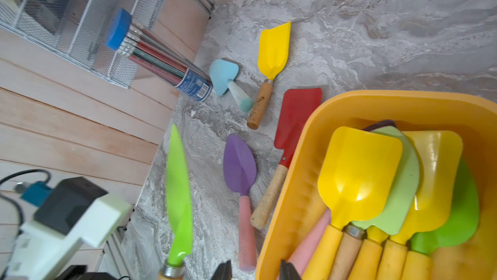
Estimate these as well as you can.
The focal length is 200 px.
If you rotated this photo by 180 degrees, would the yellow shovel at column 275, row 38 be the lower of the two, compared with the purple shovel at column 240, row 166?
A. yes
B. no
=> A. yes
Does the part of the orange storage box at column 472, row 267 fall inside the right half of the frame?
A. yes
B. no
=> A. yes
